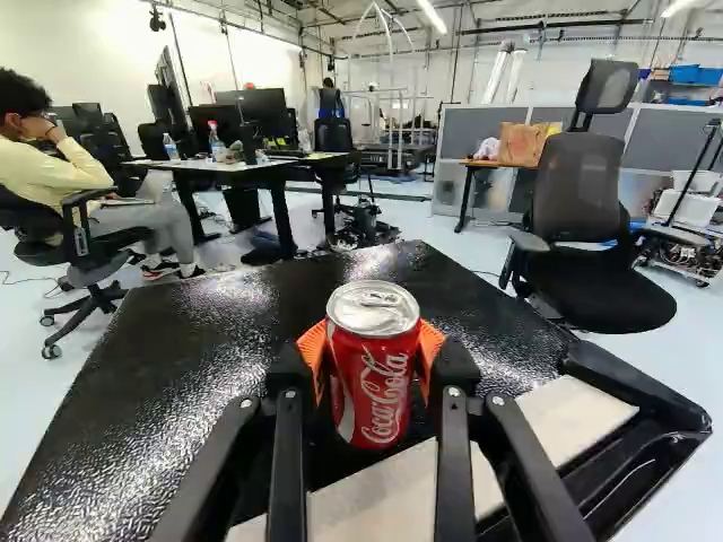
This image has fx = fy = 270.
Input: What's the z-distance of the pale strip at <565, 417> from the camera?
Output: 20.5 centimetres
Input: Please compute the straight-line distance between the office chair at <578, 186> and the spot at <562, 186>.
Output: 7.3 centimetres
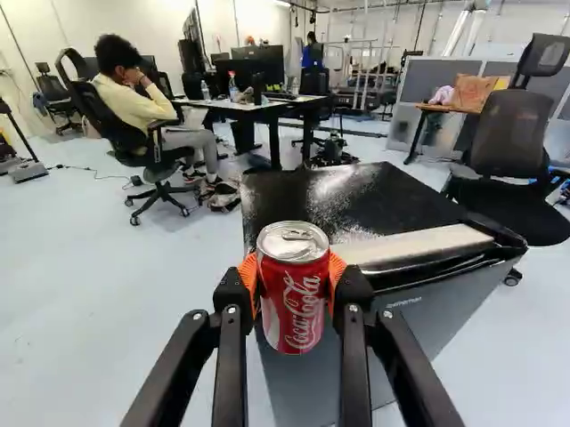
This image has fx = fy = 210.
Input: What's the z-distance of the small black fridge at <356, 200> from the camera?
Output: 48.7 centimetres
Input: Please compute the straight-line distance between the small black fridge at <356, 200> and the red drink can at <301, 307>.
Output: 37.0 centimetres
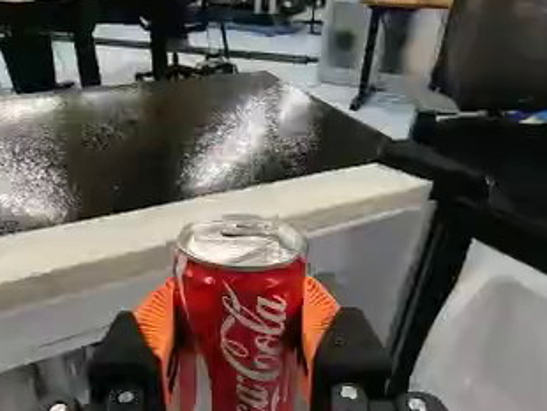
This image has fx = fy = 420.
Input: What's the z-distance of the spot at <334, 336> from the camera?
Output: 15.1 centimetres
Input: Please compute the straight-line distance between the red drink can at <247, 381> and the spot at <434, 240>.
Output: 26.9 centimetres
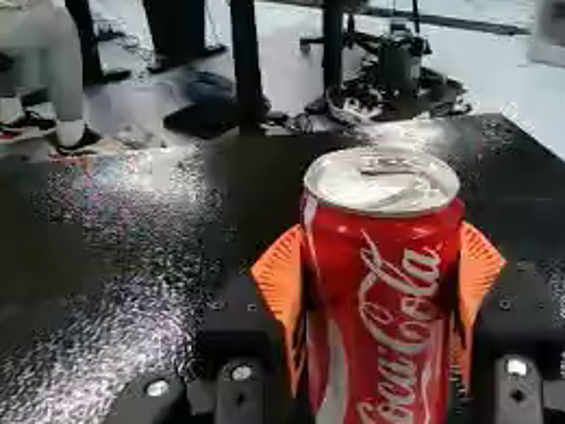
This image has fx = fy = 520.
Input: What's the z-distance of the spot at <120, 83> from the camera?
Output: 310.6 centimetres
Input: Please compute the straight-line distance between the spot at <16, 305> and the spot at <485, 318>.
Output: 26.3 centimetres
